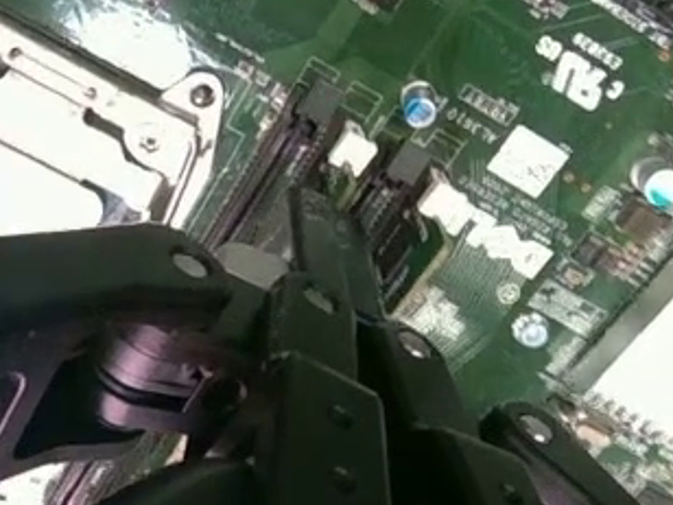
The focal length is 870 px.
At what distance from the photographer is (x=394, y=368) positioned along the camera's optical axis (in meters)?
0.13

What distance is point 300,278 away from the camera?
132 millimetres

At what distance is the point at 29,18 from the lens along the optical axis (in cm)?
16.9

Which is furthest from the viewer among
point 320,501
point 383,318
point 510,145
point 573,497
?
point 510,145

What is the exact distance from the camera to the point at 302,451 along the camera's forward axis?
87 mm

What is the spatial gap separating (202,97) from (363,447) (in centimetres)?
10.4

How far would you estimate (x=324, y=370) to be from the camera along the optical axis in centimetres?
10.5

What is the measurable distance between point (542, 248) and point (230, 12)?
8.6 centimetres

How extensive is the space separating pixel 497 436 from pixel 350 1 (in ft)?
0.30

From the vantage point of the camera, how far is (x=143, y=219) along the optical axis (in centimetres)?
18.4

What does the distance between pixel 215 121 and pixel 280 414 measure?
0.10 meters

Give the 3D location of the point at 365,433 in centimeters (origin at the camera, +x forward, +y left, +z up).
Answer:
(9.6, -0.3, -2.0)

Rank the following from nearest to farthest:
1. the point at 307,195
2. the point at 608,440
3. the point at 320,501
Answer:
the point at 320,501, the point at 307,195, the point at 608,440

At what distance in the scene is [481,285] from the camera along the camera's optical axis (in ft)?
0.66

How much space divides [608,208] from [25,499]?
0.17 metres

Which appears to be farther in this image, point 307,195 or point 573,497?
point 307,195

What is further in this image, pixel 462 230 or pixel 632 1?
pixel 462 230

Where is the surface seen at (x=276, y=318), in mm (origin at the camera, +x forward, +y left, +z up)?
(120, 8, -9)

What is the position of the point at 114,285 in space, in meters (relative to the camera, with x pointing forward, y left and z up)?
(0.103, 0.027, -0.004)

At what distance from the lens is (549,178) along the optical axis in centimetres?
19.1

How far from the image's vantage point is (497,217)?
194mm

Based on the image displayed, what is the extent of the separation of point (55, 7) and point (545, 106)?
0.10m

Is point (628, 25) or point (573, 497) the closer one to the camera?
point (573, 497)
